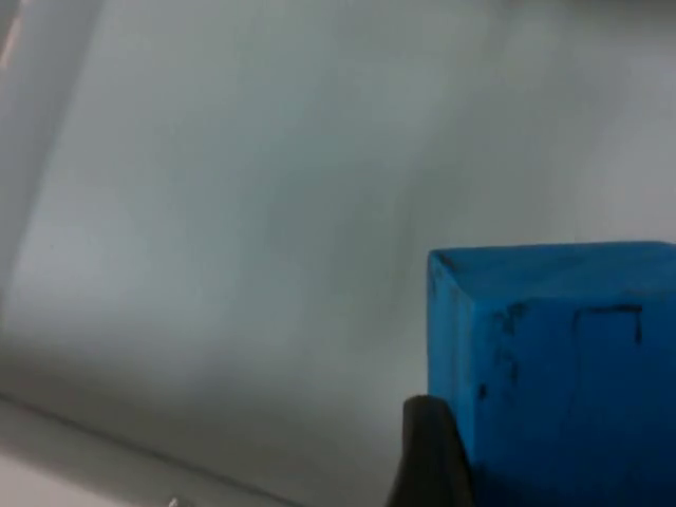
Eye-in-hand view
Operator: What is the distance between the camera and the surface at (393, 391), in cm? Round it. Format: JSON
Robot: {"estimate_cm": 21}
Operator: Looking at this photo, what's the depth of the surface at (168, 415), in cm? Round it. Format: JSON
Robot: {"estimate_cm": 22}
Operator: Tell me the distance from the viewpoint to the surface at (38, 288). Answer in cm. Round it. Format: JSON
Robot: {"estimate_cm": 23}
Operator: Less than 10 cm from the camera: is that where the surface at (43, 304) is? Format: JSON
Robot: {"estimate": false}
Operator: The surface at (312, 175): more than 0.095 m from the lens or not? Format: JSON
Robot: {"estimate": true}
